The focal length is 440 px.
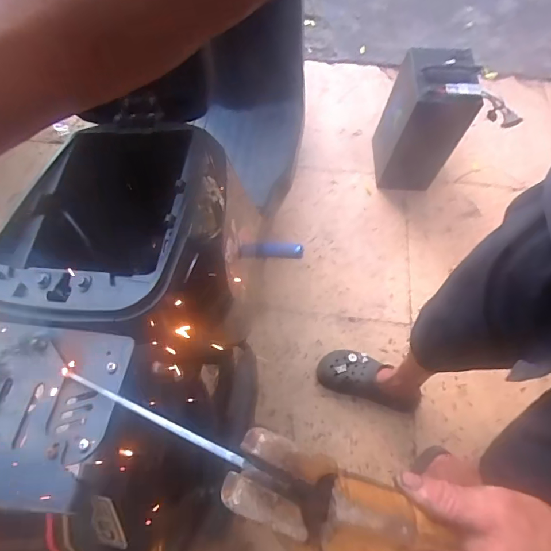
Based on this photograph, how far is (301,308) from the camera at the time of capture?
3.908 feet

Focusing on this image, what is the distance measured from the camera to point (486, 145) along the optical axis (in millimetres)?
1395

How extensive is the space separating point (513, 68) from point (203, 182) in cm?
137.0

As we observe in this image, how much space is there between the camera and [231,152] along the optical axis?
928mm

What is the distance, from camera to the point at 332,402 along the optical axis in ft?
3.50

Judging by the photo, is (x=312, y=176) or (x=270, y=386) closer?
(x=270, y=386)

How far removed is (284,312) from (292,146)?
42.8cm

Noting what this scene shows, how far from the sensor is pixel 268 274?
1.22m

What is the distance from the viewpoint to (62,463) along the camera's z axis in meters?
0.40

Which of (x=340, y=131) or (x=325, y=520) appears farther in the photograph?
(x=340, y=131)

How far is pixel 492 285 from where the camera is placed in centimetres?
57.7

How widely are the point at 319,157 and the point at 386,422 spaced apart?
0.80 metres

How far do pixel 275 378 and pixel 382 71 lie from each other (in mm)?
1050

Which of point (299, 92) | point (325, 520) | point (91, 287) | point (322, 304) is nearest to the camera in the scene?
point (325, 520)

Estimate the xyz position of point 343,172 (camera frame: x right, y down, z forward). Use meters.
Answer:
(0.203, -0.313, 1.361)

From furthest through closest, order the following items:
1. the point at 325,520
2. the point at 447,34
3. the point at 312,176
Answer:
the point at 447,34
the point at 312,176
the point at 325,520

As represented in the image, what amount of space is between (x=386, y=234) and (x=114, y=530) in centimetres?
103.2

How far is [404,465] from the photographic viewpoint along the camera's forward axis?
3.372 ft

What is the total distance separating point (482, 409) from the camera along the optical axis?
3.581 feet

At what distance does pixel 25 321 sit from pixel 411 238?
3.440 ft

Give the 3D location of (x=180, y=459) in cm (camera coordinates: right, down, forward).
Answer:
(-16.7, 32.3, 74.9)

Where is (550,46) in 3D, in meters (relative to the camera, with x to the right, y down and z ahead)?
(0.911, -0.763, 1.571)

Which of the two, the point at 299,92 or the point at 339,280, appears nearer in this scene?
the point at 299,92
